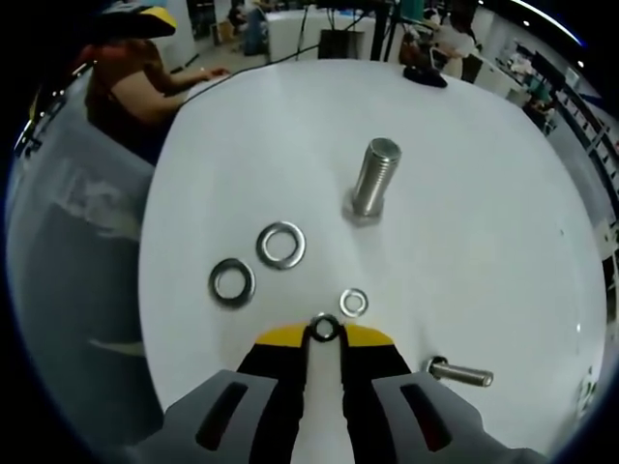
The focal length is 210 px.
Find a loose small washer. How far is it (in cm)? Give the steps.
Pixel: (355, 303)
Edge pixels: (338, 303), (368, 303)
Size in the image = 368 − 338 = 30 px
Physical size ≈ 2.0 cm
Distance from the camera = focal length × physical size ÷ size in the image = 210 × 2.0 ÷ 30 = 14.0 cm
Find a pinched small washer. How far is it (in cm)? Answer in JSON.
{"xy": [326, 328], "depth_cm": 12.4}
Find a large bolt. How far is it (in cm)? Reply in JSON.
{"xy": [372, 178], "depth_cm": 11.1}
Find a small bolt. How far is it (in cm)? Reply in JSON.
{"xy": [461, 371], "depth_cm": 7.7}
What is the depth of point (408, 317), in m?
0.13
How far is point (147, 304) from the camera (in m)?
0.12
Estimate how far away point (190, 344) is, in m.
0.11
